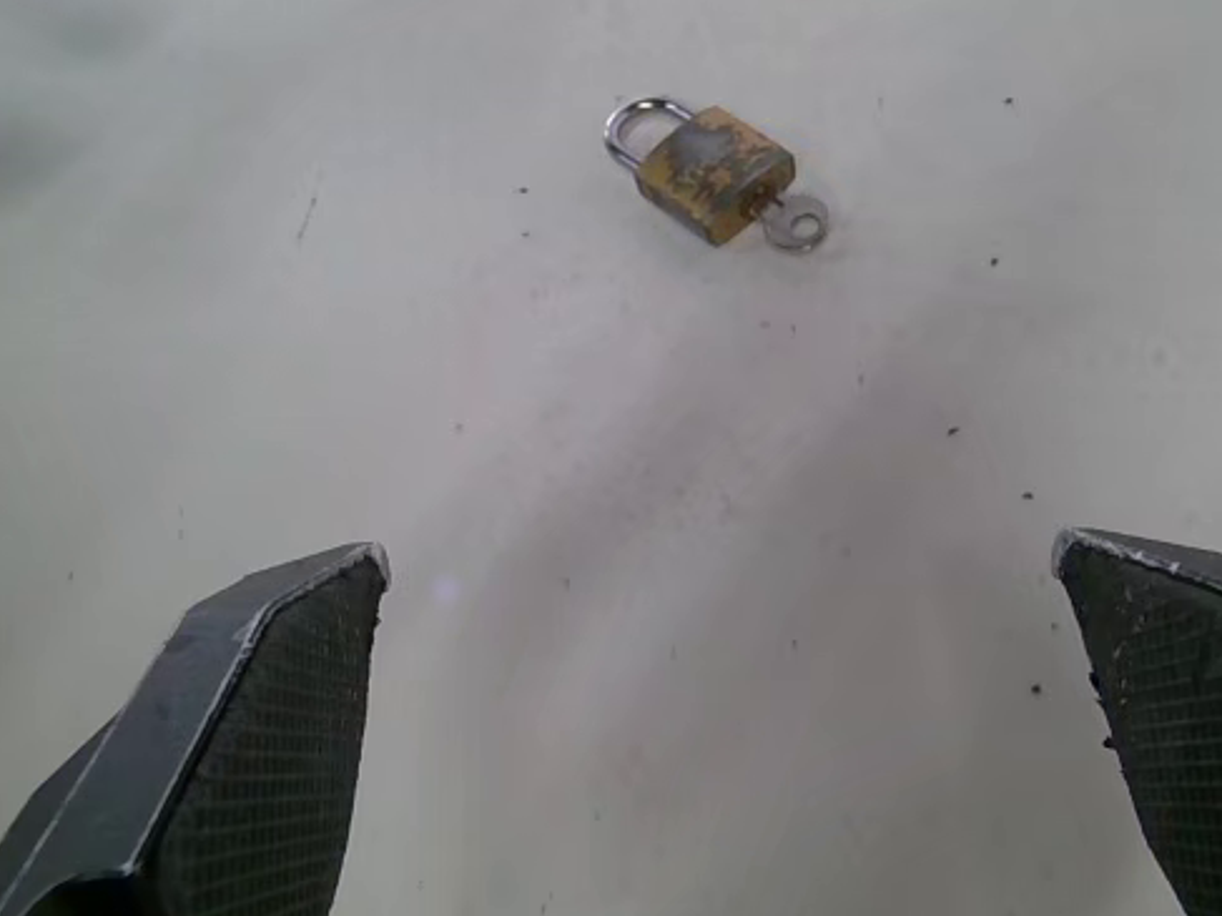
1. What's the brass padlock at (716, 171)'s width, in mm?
23mm
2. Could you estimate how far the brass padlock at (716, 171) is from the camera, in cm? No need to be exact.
18cm
